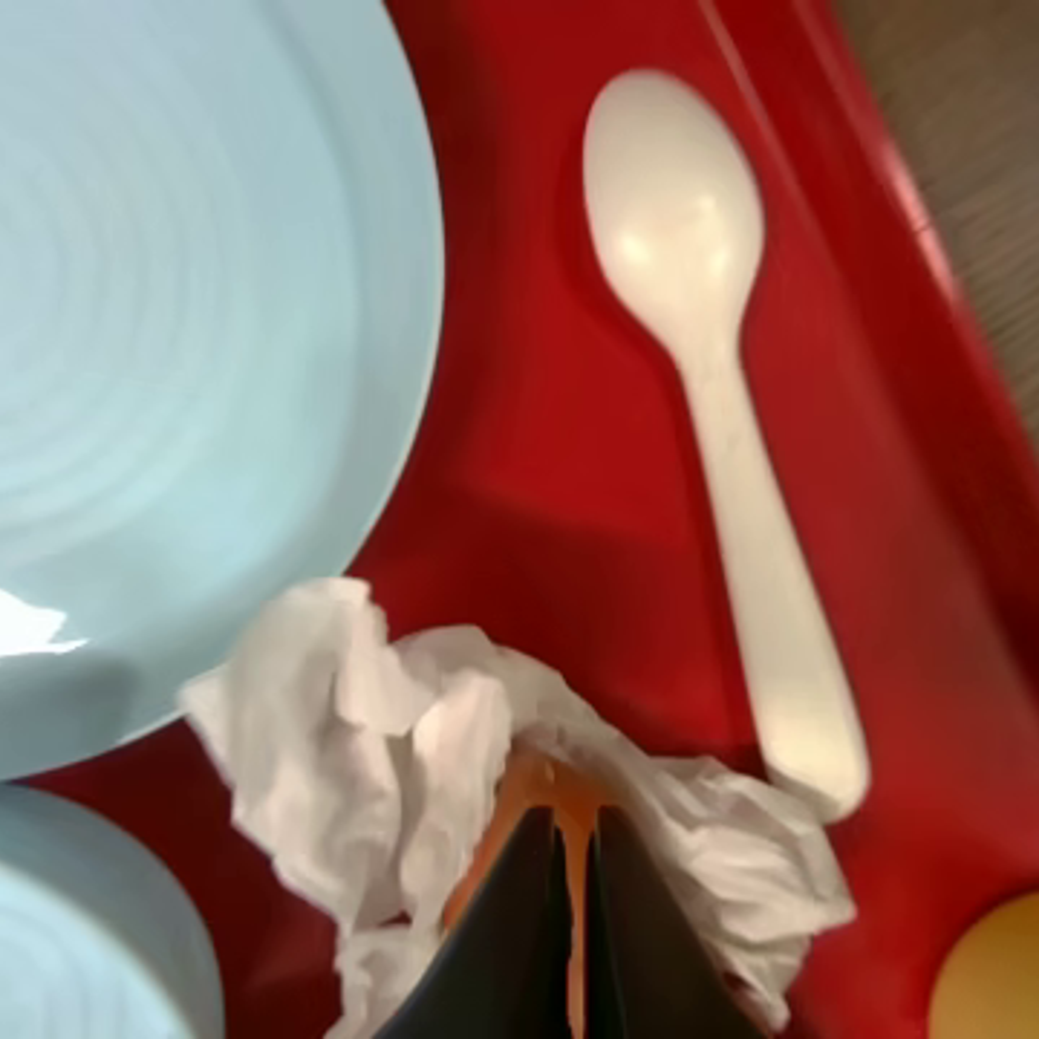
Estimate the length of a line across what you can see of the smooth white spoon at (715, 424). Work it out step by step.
Actual size ≈ 14.6 cm
Endpoints: (648, 72), (786, 789)
Size in pixels = √((786 − 648)² + (789 − 72)²) = 730 px
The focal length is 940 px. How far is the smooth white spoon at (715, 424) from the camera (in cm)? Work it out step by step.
Depth = focal length × actual size / size in pixels = 940 × 14.6 / 730 = 18.8 cm
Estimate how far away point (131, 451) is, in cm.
17.7
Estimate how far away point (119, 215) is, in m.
0.171
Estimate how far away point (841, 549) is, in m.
0.199
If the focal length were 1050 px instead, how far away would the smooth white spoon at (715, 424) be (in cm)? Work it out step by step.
Depth = focal length × actual size / size in pixels = 1050 × 14.6 / 730 = 21.0 cm
